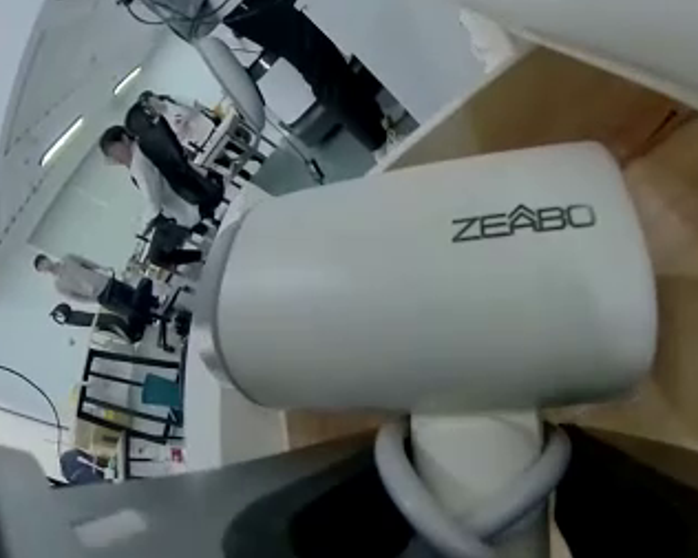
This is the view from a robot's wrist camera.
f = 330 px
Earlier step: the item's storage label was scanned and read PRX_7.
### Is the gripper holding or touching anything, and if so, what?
A white ZEABO-branded device, apparently a hair dryer

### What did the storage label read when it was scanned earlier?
PRX_7

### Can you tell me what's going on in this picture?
A white ZEABO-branded device fills the foreground, with people, chairs and metal frames in a bright room behind it, seen at a tilt.

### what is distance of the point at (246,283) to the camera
Approx. 3.8 inches

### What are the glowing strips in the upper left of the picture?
Ceiling lights

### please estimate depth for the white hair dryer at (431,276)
Approx. 2.8 inches

